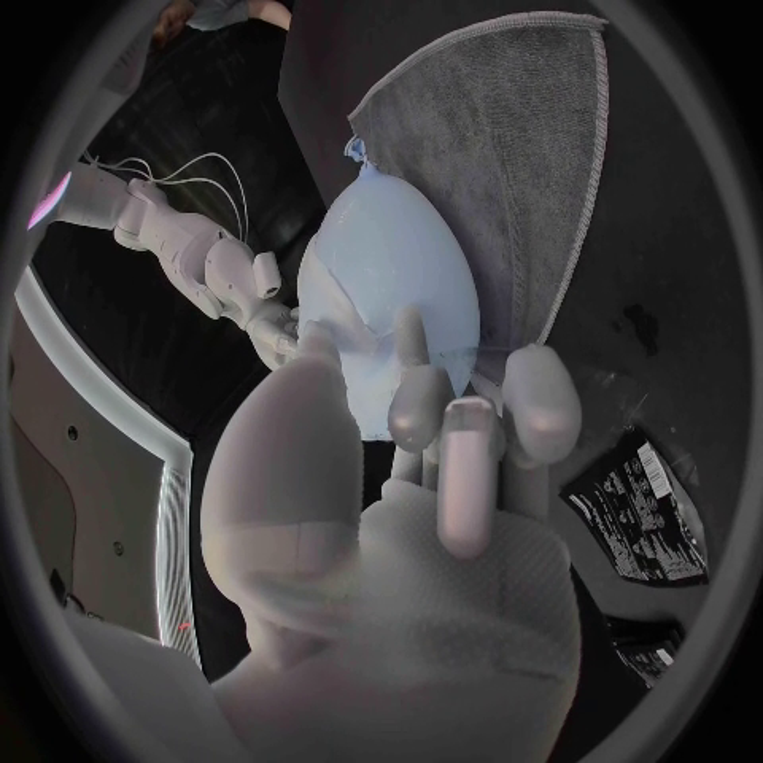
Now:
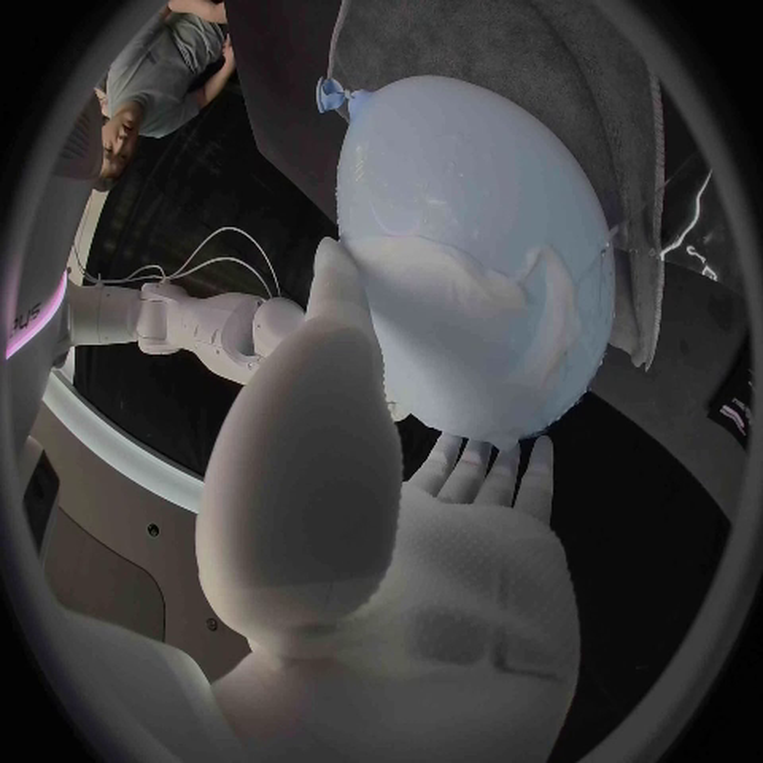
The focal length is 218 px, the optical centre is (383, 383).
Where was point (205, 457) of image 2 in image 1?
[136, 366]
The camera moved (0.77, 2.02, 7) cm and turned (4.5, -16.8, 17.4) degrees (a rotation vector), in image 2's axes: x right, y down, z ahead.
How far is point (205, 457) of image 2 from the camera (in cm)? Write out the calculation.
Match in image 1: (136, 366)
Lens distortion: too large to triangulate
Estimated depth ≈ 119.4 cm
